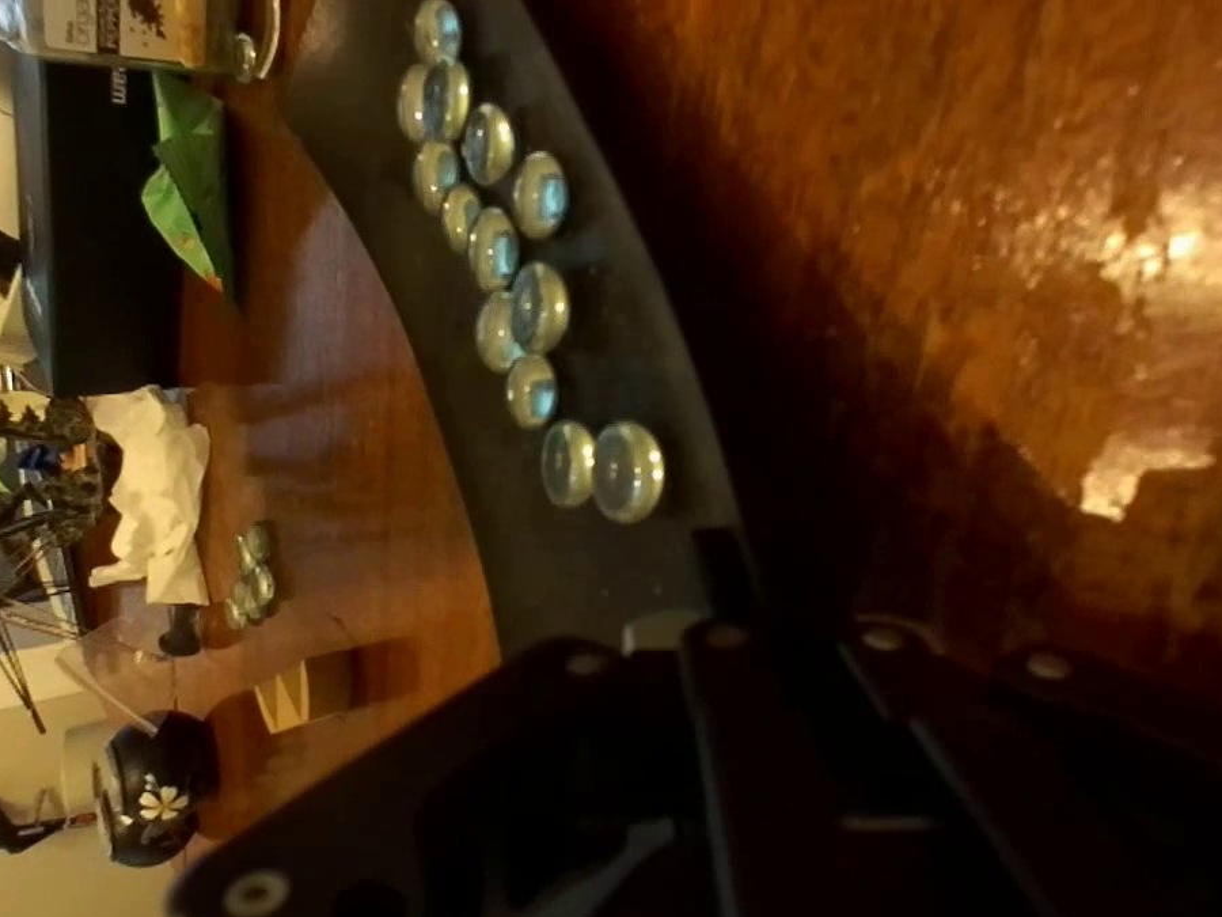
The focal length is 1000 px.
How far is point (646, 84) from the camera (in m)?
0.21
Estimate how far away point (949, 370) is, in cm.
16.3
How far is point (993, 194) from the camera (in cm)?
15.3
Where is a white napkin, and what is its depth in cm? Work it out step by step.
Location: (158, 489)
Opposite edges: (147, 387), (149, 602)
Size in pixels = sqrt((149 - 147)^2 + (602 - 387)^2) = 215 px
True size: about 12.6 cm
Depth = focal length * true size / size in pixels = 1000 * 12.6 / 215 = 58.6 cm
